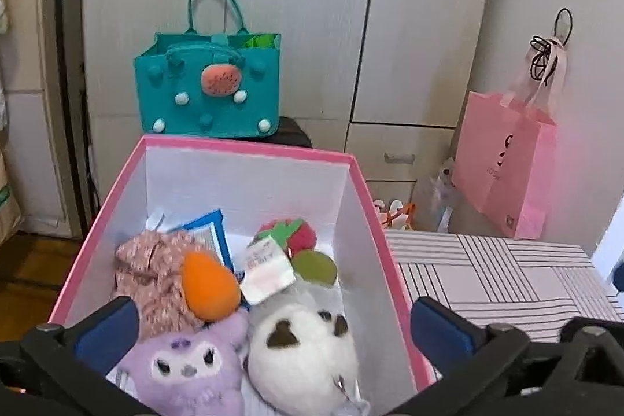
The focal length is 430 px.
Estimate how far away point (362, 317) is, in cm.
32.6
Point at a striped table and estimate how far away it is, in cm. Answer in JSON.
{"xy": [508, 274], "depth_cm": 44.7}
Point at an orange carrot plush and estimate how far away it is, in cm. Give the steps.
Pixel: (210, 286)
Edges: (202, 251), (218, 321)
Size in the image = sqrt((218 - 202)^2 + (321 - 251)^2) = 72 px
True size ≈ 5.2 cm
Depth = focal length * true size / size in the image = 430 * 5.2 / 72 = 31.1 cm
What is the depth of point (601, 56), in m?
0.613
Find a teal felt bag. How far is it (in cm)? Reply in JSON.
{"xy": [173, 117], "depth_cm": 89.3}
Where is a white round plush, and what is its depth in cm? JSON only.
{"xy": [302, 355], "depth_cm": 25.0}
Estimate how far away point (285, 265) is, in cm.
31.7
